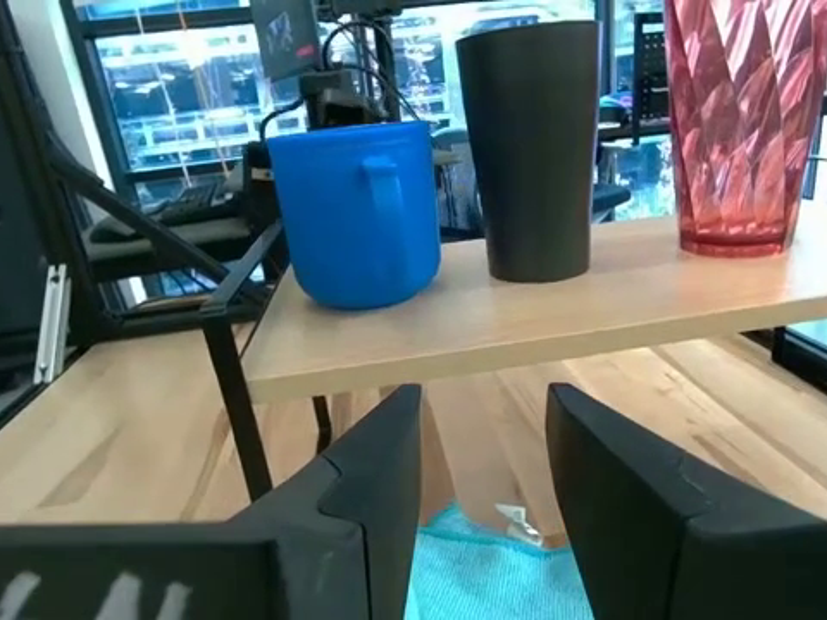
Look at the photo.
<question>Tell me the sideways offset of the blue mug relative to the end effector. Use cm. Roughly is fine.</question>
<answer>left 5 cm</answer>
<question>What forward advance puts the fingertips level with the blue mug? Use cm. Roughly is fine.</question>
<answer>approx. 17 cm</answer>
